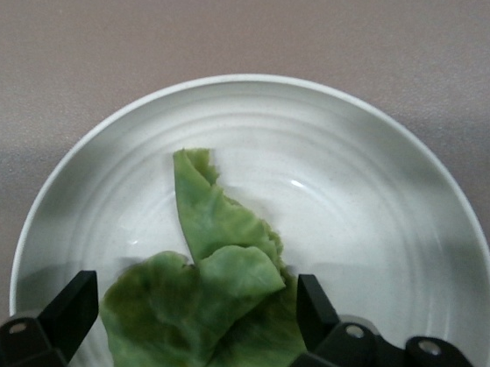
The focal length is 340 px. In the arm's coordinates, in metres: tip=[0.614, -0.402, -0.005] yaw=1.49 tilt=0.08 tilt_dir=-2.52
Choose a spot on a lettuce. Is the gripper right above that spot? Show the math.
Lettuce: pixel (209, 299)
Where the gripper would land: (197, 289)
Gap right in the picture ≈ 0.008 m
Gap up in the picture ≈ 0.005 m, after correcting for the viewing angle (in raw pixels, the point is below the landing spot)
Picture right, in the arm's axes = (cos(yaw), sin(yaw)) = (cos(1.49), sin(1.49)) = (0.081, 0.997)
Picture up, in the arm's axes = (-sin(yaw), cos(yaw)) = (-0.997, 0.081)
Move = gap right × picture right + gap up × picture up = 0.008 × (0.081, 0.997) + 0.005 × (-0.997, 0.081) = (-0.004, 0.008) m
New position = tip + move = (0.614, -0.402) + (-0.004, 0.008) = (0.610, -0.394) m
Length of the move = √((-0.004)² + 0.008²) = 0.009 m
Lined up (within 0.02 m)? 0.009 < 0.02, so yes
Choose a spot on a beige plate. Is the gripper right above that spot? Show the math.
Beige plate: pixel (357, 149)
Where the gripper would land: (197, 289)
Gap right in the picture ≈ 0.071 m
Gap up in the picture ≈ 0.067 m
Picture right, in the arm's axes = (cos(yaw), sin(yaw)) = (cos(1.49), sin(1.49)) = (0.081, 0.997)
Picture up, in the arm's axes = (-sin(yaw), cos(yaw)) = (-0.997, 0.081)
Move = gap right × picture right + gap up × picture up = 0.071 × (0.081, 0.997) + 0.067 × (-0.997, 0.081) = (-0.061, 0.076) m
New position = tip + move = (0.614, -0.402) + (-0.061, 0.076) = (0.553, -0.326) m
Length of the move = √((-0.061)² + 0.076²) = 0.097 m
Lined up (within 0.02 m)? 0.097 ≥ 0.02, so no
